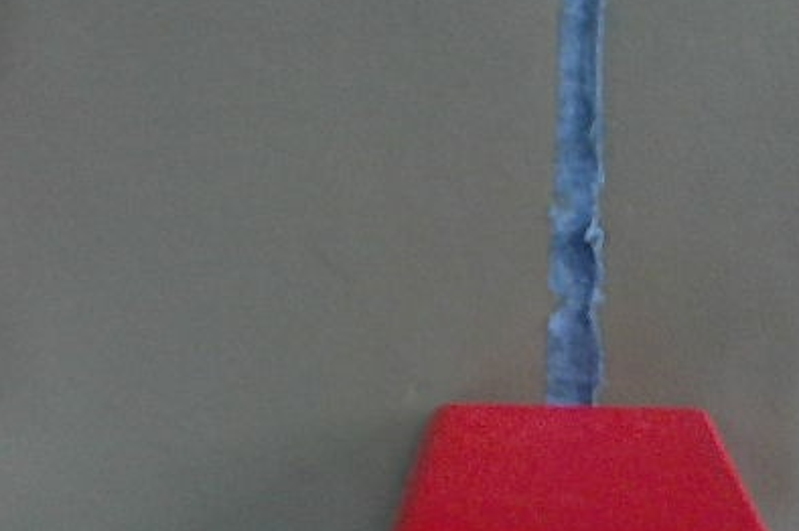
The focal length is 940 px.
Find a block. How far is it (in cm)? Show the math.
Position in the image: (552, 519)
Opposite edges: (400, 520), (759, 520)
Apparent span = 759 - 400 = 359 px
True span ≈ 4.8 cm
Depth = focal length × true span / apparent span = 940 × 4.8 / 359 = 12.6 cm
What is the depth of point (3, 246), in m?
0.176
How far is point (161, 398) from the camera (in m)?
0.176
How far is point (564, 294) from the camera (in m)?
0.169
